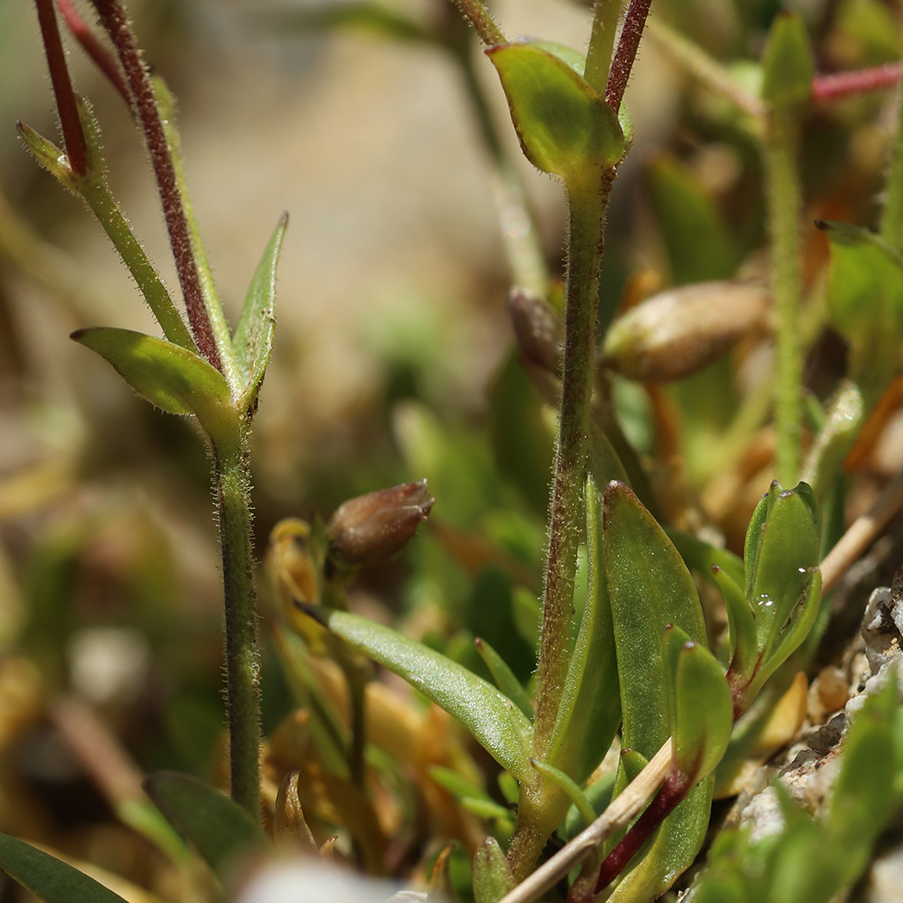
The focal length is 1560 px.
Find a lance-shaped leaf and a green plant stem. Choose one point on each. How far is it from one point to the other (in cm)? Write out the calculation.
Lance-shaped leaf: pixel (589, 668), depth ≈ 6.1 cm
Green plant stem: pixel (562, 511), depth ≈ 6.2 cm
Gap in the image plane ≈ 0.6 cm
Depth gap = 6.2 - 6.1 = 0.1 cm
Distance = √(gap in the image plane² + depth gap²) = √(0.6² + 0.1²) = 0.6 cm
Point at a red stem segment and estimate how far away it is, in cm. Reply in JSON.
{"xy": [644, 827], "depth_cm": 5.9}
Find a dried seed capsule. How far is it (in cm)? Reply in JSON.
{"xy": [684, 330], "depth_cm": 7.7}
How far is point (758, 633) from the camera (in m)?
0.06
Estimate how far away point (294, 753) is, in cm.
7.3
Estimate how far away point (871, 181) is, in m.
0.10
